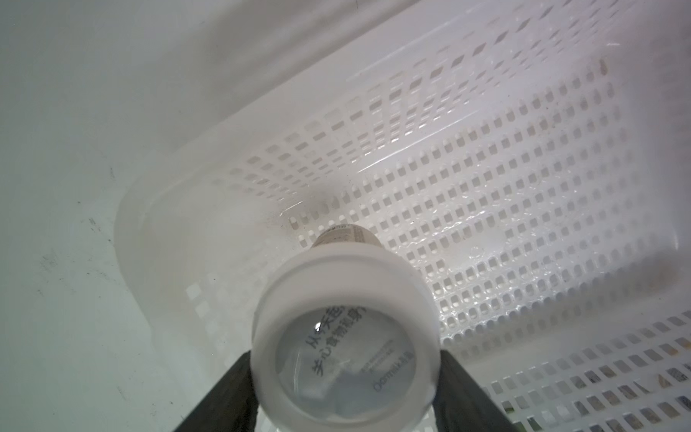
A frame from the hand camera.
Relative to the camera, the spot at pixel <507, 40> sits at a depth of 12.0 cm.
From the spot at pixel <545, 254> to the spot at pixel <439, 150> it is 11.5 cm.
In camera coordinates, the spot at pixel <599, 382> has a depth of 18.3 cm.
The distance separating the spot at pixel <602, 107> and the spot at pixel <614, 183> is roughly 5.3 cm.
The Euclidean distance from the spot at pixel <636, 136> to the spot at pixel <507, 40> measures 14.7 cm.
